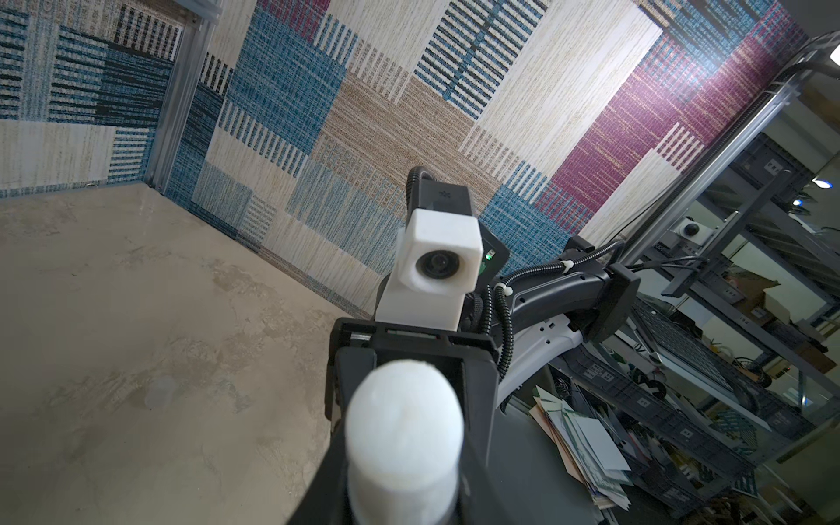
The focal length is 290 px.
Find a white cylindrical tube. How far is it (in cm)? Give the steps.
Position in the image: (405, 432)
Endpoints: (344, 442), (463, 442)
Apparent span = 463 − 344 = 119 px
Physical span ≈ 2.4 cm
Distance from the camera = focal length × physical span ÷ apparent span = 290 × 2.4 ÷ 119 = 5.8 cm
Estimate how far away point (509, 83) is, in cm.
58.6
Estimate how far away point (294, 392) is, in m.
0.477
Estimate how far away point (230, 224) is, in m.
0.751
